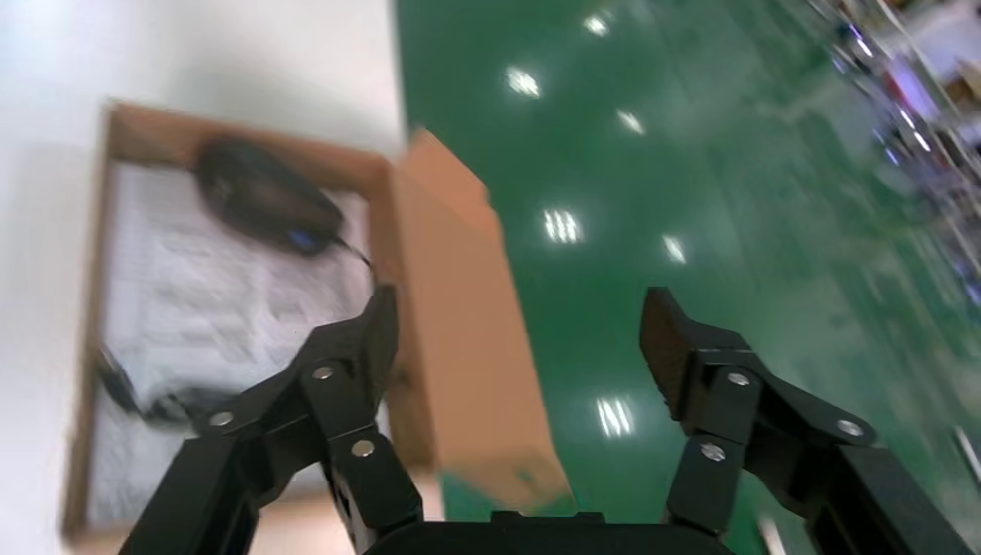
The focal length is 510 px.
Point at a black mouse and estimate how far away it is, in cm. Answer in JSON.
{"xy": [264, 199], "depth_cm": 31.7}
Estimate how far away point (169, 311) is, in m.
0.30
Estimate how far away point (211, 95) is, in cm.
37.4
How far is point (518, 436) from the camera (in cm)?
37.6
